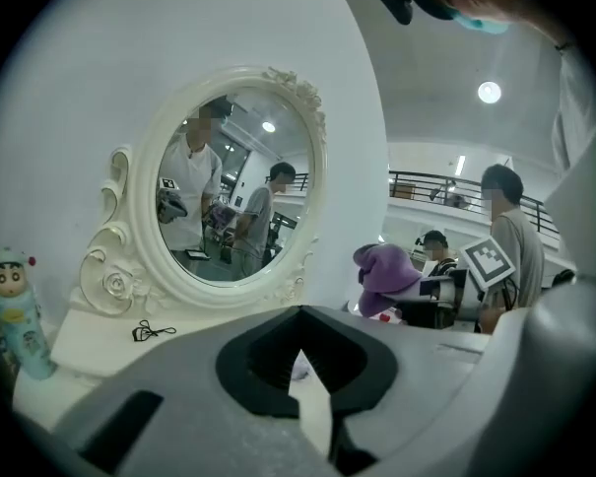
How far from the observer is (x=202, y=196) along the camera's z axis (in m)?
0.319

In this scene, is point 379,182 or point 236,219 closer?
point 236,219

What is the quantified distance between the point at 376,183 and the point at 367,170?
315 millimetres

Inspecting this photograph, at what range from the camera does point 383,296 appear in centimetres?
20.7

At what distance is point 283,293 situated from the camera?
0.534 m

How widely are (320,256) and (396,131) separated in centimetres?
508.8

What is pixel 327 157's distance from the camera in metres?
0.515

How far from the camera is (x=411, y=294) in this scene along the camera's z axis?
167mm

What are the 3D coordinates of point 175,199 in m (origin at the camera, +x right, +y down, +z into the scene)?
(-0.265, -0.084, 0.263)

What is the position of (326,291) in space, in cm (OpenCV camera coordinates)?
(16.9, 31.3, 84.8)

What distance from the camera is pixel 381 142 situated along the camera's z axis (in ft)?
3.672

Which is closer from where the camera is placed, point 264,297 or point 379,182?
point 264,297

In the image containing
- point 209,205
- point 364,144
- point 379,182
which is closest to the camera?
point 209,205

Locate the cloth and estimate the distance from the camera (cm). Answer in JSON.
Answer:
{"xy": [384, 276], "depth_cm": 19.7}

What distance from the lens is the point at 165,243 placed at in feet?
0.853

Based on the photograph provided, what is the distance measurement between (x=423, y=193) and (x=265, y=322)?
4627 millimetres

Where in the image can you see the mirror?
[227, 198]

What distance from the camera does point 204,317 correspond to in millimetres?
329

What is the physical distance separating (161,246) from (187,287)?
11.0cm
